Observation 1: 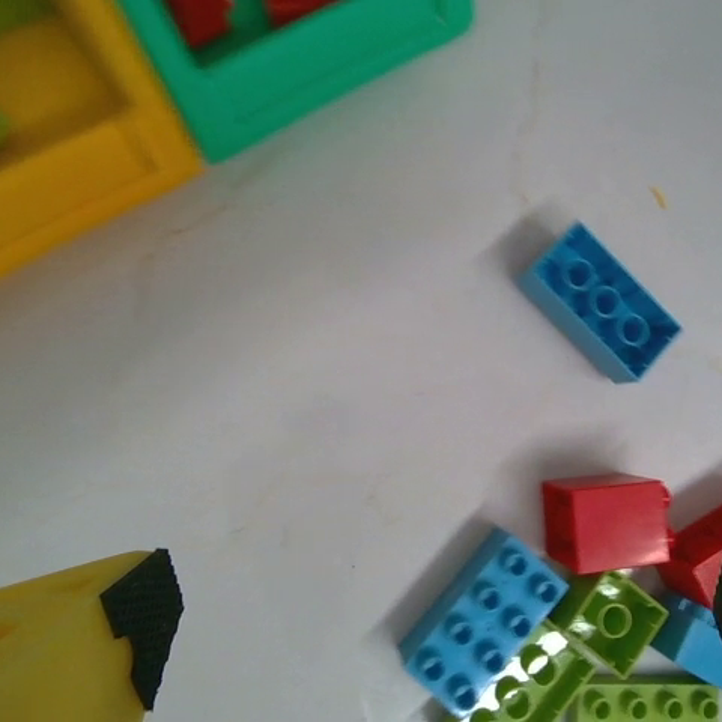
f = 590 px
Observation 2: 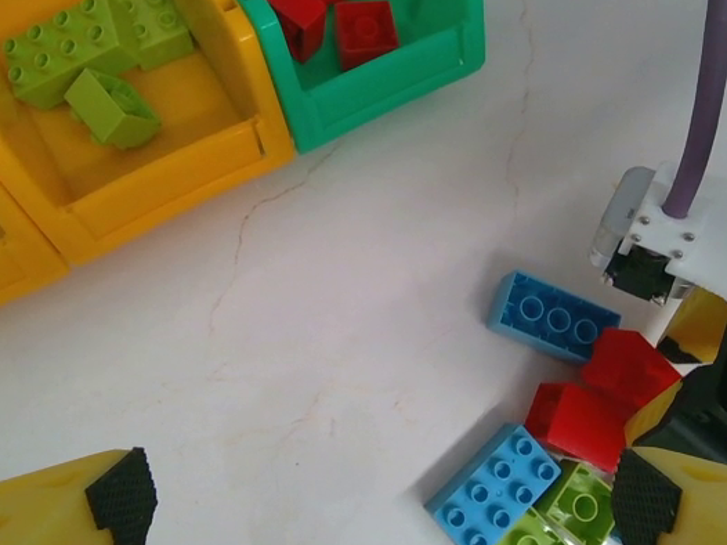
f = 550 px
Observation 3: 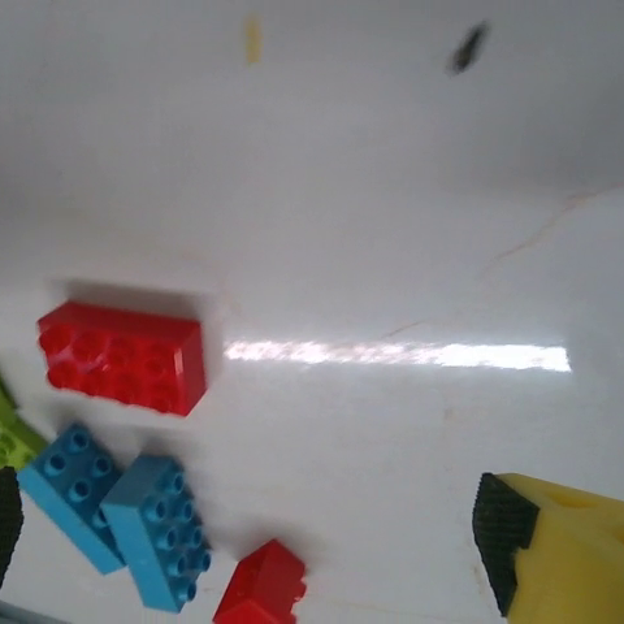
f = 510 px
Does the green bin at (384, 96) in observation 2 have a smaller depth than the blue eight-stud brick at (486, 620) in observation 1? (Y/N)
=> N
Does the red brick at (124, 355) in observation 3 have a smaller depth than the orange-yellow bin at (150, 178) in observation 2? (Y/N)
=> Y
